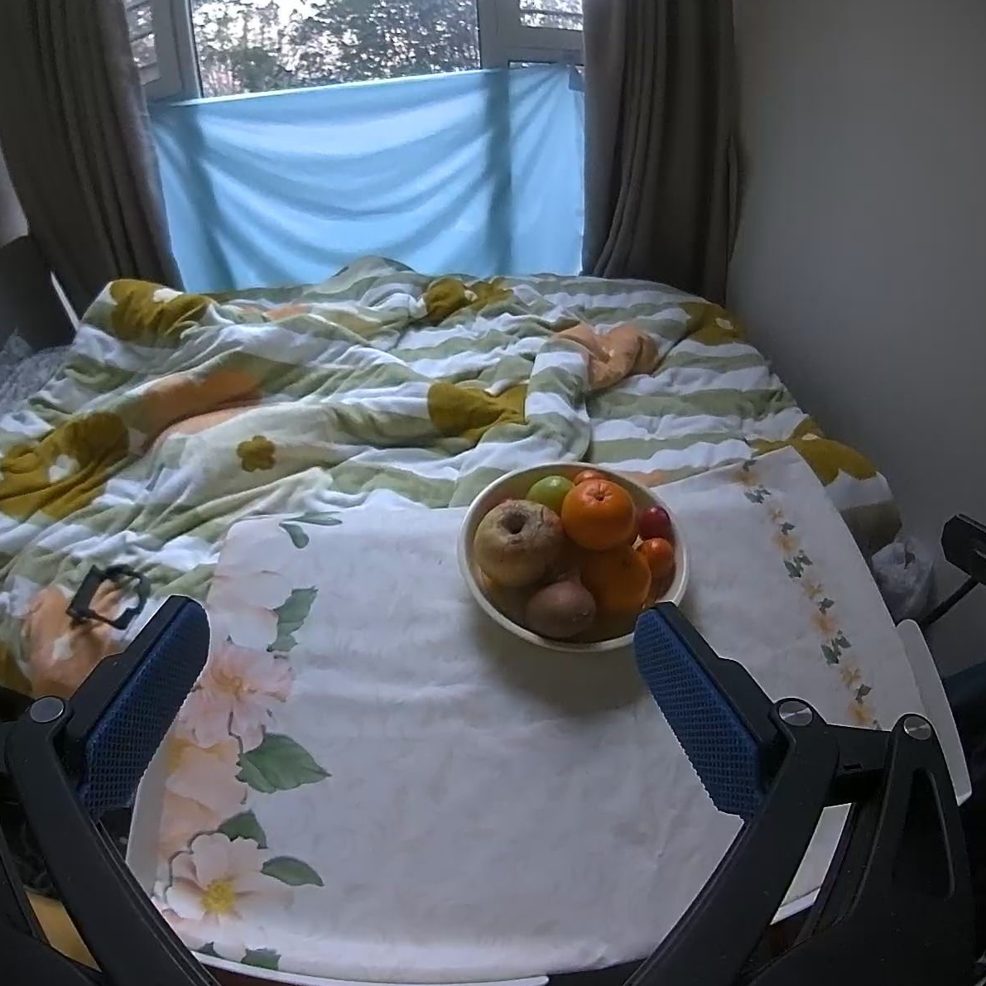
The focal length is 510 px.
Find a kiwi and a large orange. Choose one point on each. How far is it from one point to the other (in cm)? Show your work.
Kiwi: at (559, 608), depth ≈ 34.0 cm
Large orange: at (598, 513), depth ≈ 36.0 cm
Gap in the image plane ≈ 7.3 cm
Depth gap = 36.0 - 34.0 = 2.0 cm
Distance = √(gap in the image plane² + depth gap²) = √(7.3² + 2.0²) = 7.6 cm
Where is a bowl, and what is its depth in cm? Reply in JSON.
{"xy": [475, 580], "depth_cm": 39.6}
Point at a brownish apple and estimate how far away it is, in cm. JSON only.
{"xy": [517, 531], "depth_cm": 39.4}
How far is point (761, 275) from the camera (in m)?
1.10
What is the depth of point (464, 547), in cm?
41.5
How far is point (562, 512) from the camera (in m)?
0.39
